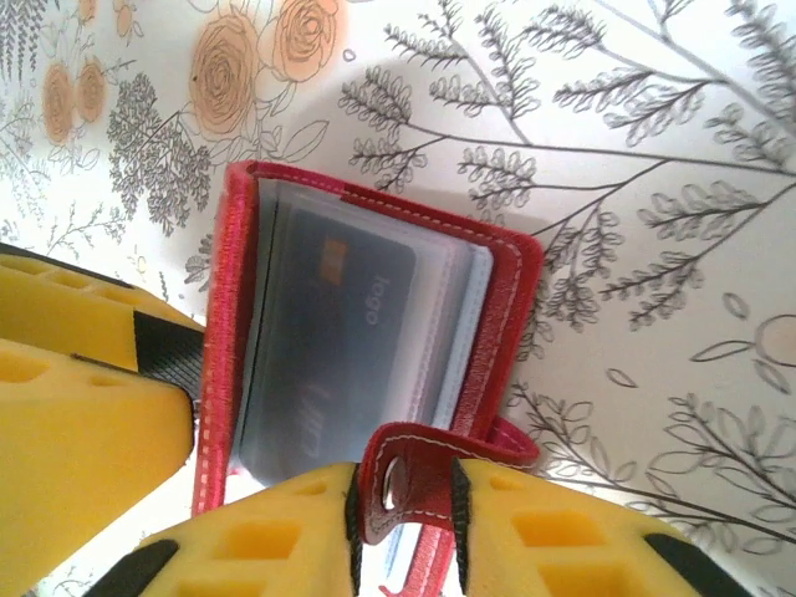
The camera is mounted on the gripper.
**Question:** Is the red card holder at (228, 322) inside 2.6 cm of the manipulator's finger tips? Write 1 for yes and 0 for no.
**Answer:** 0

**Question:** After going 3 cm forward, am I still short of the blue credit card at (346, 276)? Write 1 for yes and 0 for no.
**Answer:** 1

**Question:** gripper axis vs the blue credit card at (346, 276): inside 5.1 cm? Write 1 for yes and 0 for no.
**Answer:** 1

